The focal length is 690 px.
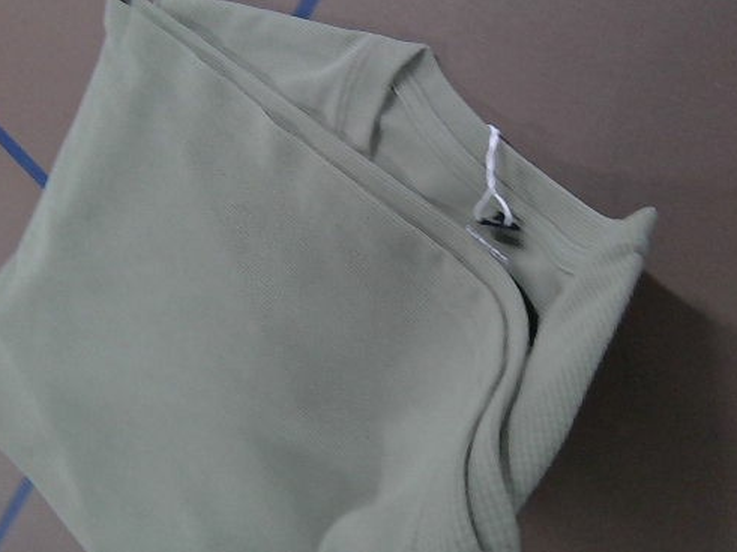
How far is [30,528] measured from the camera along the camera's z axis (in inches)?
18.31

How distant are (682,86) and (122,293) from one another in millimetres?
324

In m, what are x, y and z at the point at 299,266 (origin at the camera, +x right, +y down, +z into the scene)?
(-0.037, -0.005, 0.369)

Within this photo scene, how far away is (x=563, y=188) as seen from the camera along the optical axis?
1.014 feet

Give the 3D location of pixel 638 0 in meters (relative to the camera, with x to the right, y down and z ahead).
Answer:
(0.114, -0.117, 0.295)

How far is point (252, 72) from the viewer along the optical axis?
14.68 inches

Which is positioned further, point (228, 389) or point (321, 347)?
point (228, 389)

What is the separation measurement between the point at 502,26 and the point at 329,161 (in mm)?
106

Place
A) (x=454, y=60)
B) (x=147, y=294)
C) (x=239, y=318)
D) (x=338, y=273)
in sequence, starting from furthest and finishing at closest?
1. (x=147, y=294)
2. (x=239, y=318)
3. (x=338, y=273)
4. (x=454, y=60)

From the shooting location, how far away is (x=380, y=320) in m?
0.35

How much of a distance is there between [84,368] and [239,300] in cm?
12.7

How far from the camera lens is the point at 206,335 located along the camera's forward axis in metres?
0.40

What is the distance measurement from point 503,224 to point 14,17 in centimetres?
36.5

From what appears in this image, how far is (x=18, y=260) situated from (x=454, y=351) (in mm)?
312

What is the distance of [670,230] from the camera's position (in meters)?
0.29

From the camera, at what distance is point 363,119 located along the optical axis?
0.35 metres

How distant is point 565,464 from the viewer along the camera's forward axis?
0.31 m

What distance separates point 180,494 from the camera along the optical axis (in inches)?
16.18

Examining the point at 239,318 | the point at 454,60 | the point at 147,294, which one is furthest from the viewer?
the point at 147,294

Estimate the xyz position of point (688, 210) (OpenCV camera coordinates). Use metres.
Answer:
(0.132, -0.027, 0.287)

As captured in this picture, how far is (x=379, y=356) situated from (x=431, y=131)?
11.4 cm

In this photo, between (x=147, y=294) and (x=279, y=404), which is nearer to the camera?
(x=279, y=404)

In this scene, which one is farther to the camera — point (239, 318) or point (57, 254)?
point (57, 254)
